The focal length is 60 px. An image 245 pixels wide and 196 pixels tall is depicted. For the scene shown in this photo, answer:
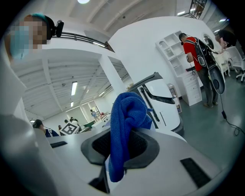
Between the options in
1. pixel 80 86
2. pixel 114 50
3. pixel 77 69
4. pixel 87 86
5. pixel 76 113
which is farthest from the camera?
pixel 76 113

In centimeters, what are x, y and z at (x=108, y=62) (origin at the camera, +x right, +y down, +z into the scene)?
(-38.3, -99.1, 149.7)

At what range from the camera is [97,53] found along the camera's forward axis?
4.278 feet

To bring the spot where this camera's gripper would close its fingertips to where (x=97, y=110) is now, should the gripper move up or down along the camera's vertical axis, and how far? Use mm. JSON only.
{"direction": "down", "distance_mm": 1209}

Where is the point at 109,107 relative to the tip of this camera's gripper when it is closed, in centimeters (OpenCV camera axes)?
(-113.1, 97.8, 534.1)

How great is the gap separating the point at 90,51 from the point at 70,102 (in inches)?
162.59

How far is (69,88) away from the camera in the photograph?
2304 mm

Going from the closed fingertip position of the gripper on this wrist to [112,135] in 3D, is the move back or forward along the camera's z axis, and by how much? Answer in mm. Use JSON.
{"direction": "back", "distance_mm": 33}

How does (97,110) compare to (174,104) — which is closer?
(174,104)

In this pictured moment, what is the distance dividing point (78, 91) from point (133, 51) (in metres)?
3.51

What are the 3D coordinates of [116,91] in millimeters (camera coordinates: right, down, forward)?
(-141, -153, 1521)

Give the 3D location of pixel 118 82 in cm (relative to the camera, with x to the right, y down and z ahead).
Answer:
(-7.7, -36.3, 144.9)

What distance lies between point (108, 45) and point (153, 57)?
2.26 meters

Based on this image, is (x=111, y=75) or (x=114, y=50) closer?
(x=111, y=75)

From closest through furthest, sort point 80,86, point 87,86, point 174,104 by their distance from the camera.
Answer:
point 174,104, point 80,86, point 87,86

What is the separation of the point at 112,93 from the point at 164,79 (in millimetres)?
4490

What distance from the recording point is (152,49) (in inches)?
55.39

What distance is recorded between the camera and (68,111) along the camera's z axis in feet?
12.71

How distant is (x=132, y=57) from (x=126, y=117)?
2346 millimetres

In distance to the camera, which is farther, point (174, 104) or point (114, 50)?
point (114, 50)

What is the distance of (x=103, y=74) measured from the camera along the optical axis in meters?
3.07

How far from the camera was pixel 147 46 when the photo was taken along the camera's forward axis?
4.743ft

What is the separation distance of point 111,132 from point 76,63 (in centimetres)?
227.4

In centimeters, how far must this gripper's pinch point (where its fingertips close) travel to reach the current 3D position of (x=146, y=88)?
69.7

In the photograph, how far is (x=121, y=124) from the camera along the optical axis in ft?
0.25

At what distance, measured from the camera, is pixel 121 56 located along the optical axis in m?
2.08

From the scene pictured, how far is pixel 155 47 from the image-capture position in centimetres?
134.0
